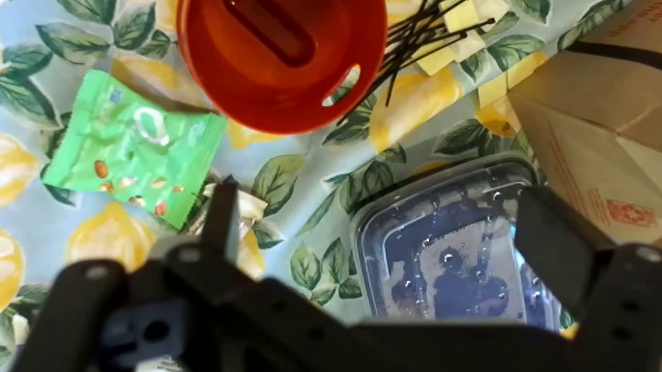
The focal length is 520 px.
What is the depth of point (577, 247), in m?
0.128
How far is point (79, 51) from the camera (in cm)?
33.2
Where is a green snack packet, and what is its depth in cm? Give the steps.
Pixel: (135, 152)
Endpoints: (69, 125), (205, 177)
Apparent size = sqrt((205 - 69)^2 + (177 - 125)^2) = 146 px
Physical size: about 9.5 cm
Distance = focal length * physical size / apparent size = 520 * 9.5 / 146 = 33.8 cm
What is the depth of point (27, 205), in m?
0.353
